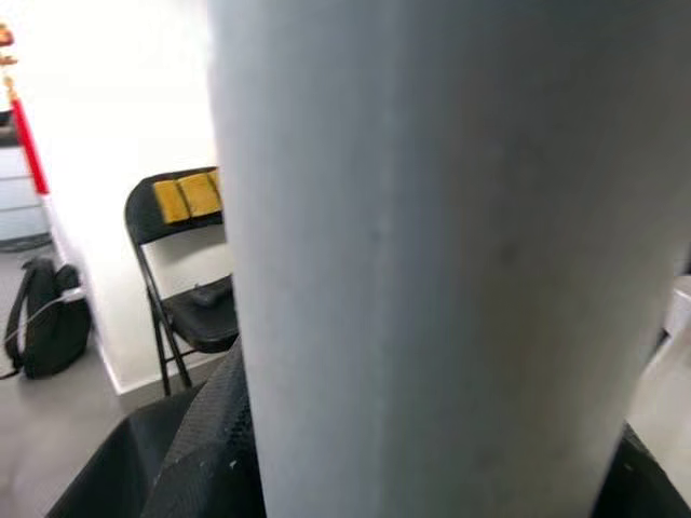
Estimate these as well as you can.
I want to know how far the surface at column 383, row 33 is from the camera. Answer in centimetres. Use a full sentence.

The estimated depth of the surface at column 383, row 33 from the camera is 4.4cm.

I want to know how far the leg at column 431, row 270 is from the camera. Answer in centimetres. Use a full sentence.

The estimated depth of the leg at column 431, row 270 from the camera is 5.0cm.

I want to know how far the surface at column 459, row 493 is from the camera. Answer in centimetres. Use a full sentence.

The estimated depth of the surface at column 459, row 493 from the camera is 6.1cm.

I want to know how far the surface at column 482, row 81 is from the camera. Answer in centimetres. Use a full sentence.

The estimated depth of the surface at column 482, row 81 from the camera is 4.5cm.

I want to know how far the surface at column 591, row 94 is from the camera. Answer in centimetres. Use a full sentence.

The estimated depth of the surface at column 591, row 94 from the camera is 4.6cm.

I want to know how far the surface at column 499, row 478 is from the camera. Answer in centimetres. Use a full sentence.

The estimated depth of the surface at column 499, row 478 from the camera is 6.0cm.

